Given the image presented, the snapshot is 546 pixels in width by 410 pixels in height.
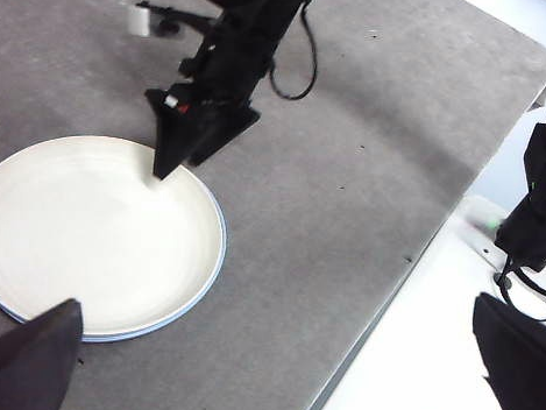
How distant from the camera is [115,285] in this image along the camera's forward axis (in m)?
0.45

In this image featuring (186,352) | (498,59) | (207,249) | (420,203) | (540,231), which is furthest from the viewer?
(498,59)

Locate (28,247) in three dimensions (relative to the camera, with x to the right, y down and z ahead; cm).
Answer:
(-20.6, 3.6, 45.2)

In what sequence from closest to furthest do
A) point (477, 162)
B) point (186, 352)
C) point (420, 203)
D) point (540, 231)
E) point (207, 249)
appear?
1. point (186, 352)
2. point (207, 249)
3. point (540, 231)
4. point (420, 203)
5. point (477, 162)

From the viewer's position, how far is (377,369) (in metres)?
0.46

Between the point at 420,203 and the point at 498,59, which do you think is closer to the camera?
the point at 420,203

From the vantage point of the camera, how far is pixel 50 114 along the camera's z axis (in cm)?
55.6

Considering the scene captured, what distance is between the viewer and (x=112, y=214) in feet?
1.61

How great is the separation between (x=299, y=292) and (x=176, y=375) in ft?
0.44

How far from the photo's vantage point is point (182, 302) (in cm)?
44.7

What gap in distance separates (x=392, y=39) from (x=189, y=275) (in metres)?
0.55

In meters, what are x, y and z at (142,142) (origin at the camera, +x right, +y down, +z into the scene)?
(-0.138, -0.066, 0.562)

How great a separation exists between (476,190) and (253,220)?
0.959ft

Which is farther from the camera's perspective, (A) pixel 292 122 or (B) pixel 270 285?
(A) pixel 292 122

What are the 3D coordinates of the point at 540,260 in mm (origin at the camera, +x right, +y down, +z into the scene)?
(275, 57, 544)

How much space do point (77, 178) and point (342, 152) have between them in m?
0.30

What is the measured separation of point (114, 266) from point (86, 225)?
0.05 m

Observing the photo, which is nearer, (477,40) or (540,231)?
(540,231)

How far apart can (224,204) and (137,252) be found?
0.10m

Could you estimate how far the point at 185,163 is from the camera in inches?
21.80

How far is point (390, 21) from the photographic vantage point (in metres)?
0.86

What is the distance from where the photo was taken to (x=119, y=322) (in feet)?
1.41

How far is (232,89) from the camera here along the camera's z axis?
1.567ft
